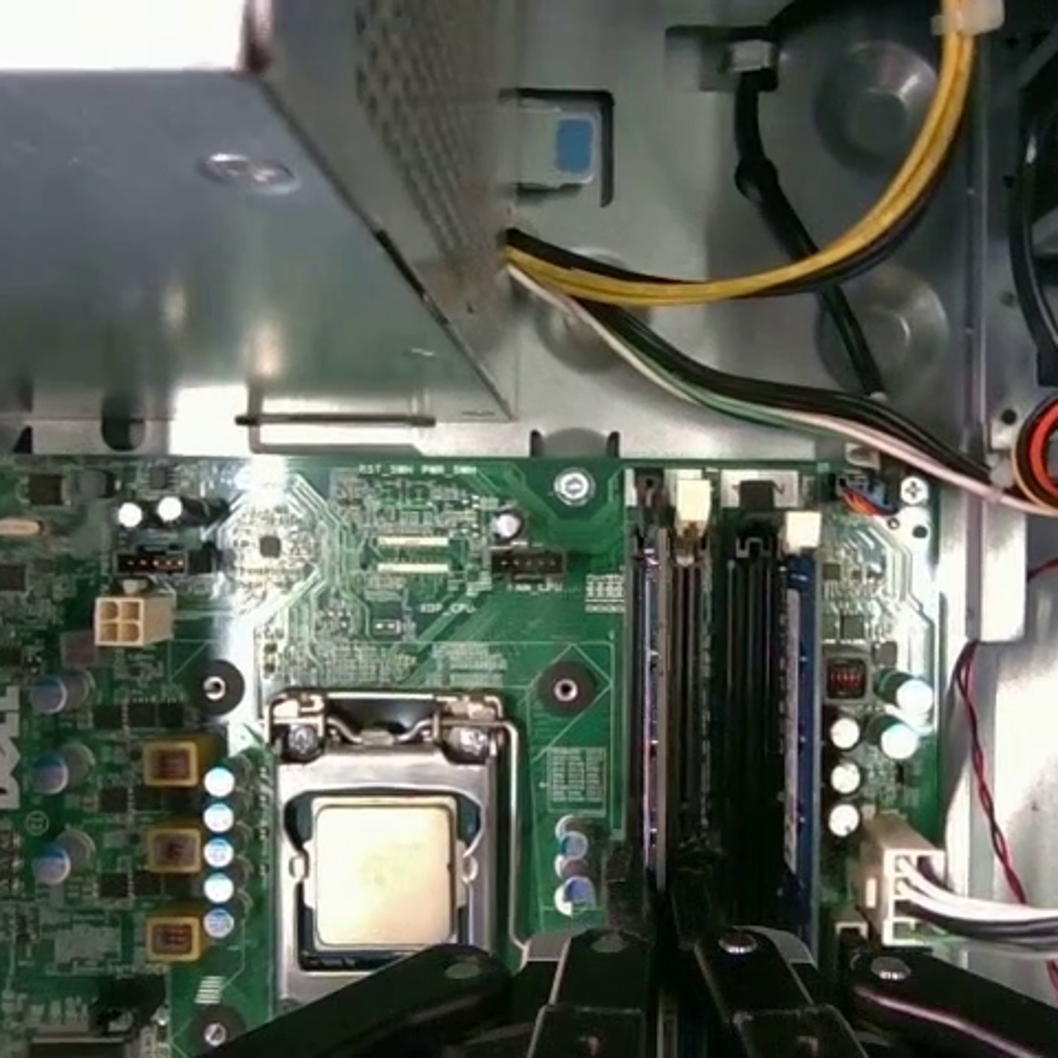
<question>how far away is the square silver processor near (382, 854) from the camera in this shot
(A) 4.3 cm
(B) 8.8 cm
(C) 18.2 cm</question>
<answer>C</answer>
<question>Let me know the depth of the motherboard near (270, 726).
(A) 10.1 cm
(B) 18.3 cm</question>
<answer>B</answer>
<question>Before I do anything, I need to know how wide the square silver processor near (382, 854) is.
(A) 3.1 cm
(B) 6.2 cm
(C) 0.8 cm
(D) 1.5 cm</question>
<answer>A</answer>
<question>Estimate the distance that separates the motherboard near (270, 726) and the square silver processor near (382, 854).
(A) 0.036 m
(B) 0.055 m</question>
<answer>A</answer>
